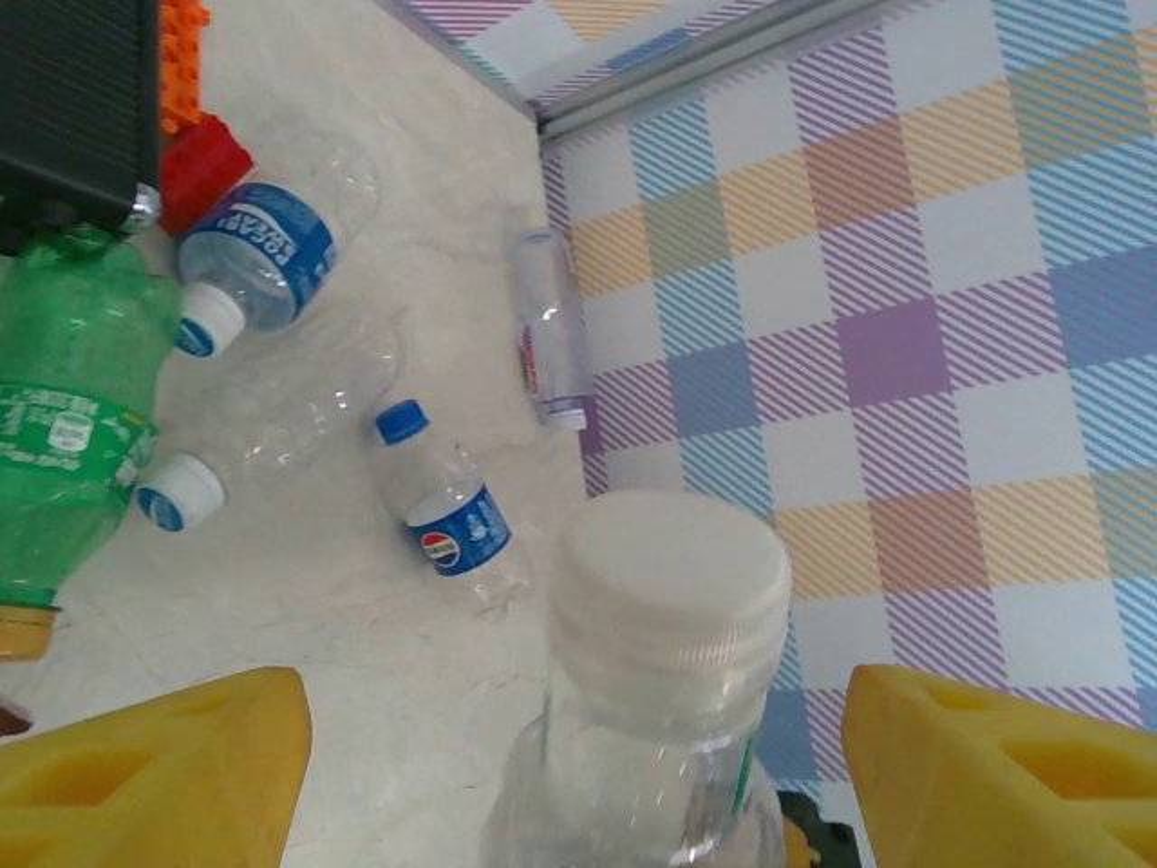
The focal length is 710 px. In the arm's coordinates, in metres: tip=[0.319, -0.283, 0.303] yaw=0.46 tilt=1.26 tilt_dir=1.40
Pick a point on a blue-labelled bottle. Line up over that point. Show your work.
Blue-labelled bottle: at (263, 245)
Going straight down, the gripper lands: left of the image
Offset right in the image: about 0.081 m
Offset up in the image: about 0.217 m
Image right, in the arm's axes = (cos(yaw), sin(yaw)) = (cos(0.46), sin(0.46)) = (0.896, 0.444)
Image up, in the arm's axes = (-sin(yaw), cos(yaw)) = (-0.444, 0.896)
Move = offset right * image right + offset up * image up = 0.081 * (0.896, 0.444) + 0.217 * (-0.444, 0.896) = (-0.024, 0.230) m
Goal = tip + move = (0.319, -0.283) + (-0.024, 0.230) = (0.295, -0.053) m
Distance to move = sqrt((-0.024)^2 + 0.230^2) = 0.231 m
Already lined up (within 0.02 m)? 0.231 >= 0.02, so no
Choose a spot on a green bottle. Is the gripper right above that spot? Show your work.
Green bottle: at (64, 436)
Going straight down, the gripper lands: left of the image
Offset right in the image: about 0.026 m
Offset up in the image: about 0.097 m
Image right, in the arm's axes = (cos(yaw), sin(yaw)) = (cos(0.46), sin(0.46)) = (0.896, 0.444)
Image up, in the arm's axes = (-sin(yaw), cos(yaw)) = (-0.444, 0.896)
Move = offset right * image right + offset up * image up = 0.026 * (0.896, 0.444) + 0.097 * (-0.444, 0.896) = (-0.020, 0.098) m
Goal = tip + move = (0.319, -0.283) + (-0.020, 0.098) = (0.299, -0.185) m
Distance to move = sqrt((-0.020)^2 + 0.098^2) = 0.100 m
Lined up (within 0.02 m)? 0.100 >= 0.02, so no
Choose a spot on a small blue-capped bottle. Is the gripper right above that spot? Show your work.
Small blue-capped bottle: at (449, 525)
Going straight down, the gripper lands: left of the image
Offset right in the image: about 0.257 m
Offset up in the image: about 0.127 m
Image right, in the arm's axes = (cos(yaw), sin(yaw)) = (cos(0.46), sin(0.46)) = (0.896, 0.444)
Image up, in the arm's axes = (-sin(yaw), cos(yaw)) = (-0.444, 0.896)
Move = offset right * image right + offset up * image up = 0.257 * (0.896, 0.444) + 0.127 * (-0.444, 0.896) = (0.174, 0.228) m
Goal = tip + move = (0.319, -0.283) + (0.174, 0.228) = (0.493, -0.055) m
Distance to move = sqrt(0.174^2 + 0.228^2) = 0.287 m
Lined up (within 0.02 m)? 0.287 >= 0.02, so no
